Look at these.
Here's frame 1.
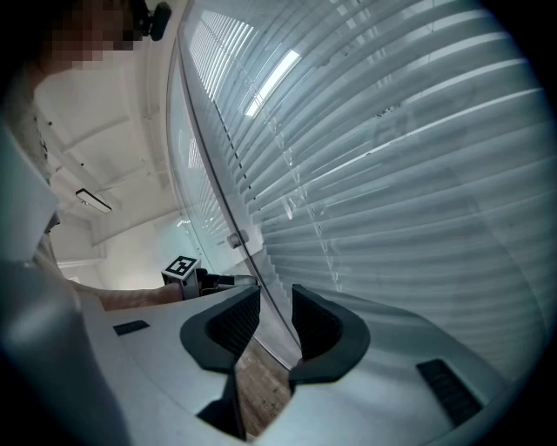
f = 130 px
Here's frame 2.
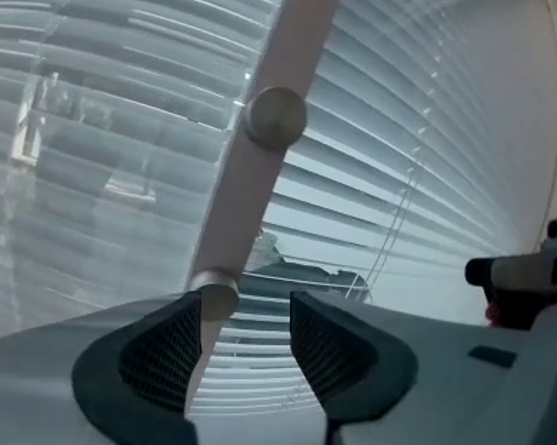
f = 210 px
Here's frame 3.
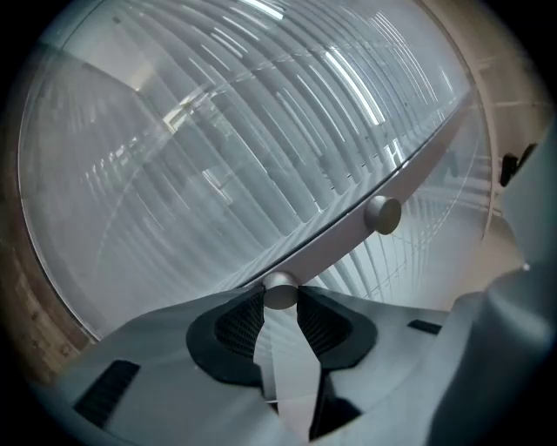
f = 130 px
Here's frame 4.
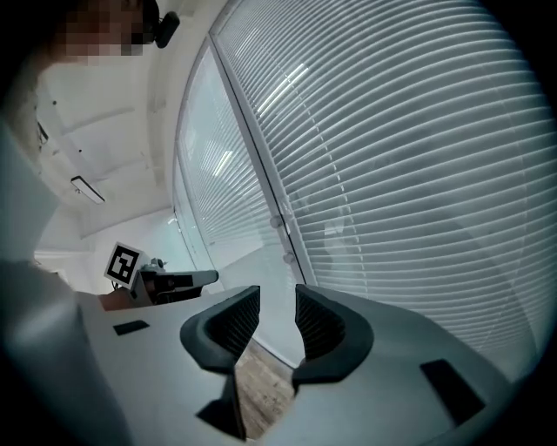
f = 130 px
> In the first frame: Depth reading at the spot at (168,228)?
75.9 inches
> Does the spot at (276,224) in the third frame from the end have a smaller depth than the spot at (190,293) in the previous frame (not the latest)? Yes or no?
no
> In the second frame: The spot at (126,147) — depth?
4.6 inches
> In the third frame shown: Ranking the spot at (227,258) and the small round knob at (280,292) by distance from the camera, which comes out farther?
the spot at (227,258)
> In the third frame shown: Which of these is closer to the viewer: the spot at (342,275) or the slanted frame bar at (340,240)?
the slanted frame bar at (340,240)
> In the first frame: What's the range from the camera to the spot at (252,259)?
10.9 inches
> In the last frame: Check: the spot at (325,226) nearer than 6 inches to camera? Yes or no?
no
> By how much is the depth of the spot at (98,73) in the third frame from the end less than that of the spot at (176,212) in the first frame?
74.9 inches
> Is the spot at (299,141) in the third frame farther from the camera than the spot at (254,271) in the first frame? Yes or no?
no
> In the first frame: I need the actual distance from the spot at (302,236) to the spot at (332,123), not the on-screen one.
5.8 inches
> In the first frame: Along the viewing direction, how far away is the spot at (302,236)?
7.5 inches
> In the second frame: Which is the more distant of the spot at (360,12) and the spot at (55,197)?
the spot at (360,12)
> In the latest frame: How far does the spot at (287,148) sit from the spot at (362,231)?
10.8 inches
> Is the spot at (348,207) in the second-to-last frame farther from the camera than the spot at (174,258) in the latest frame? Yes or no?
no
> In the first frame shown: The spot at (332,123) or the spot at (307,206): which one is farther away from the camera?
the spot at (307,206)
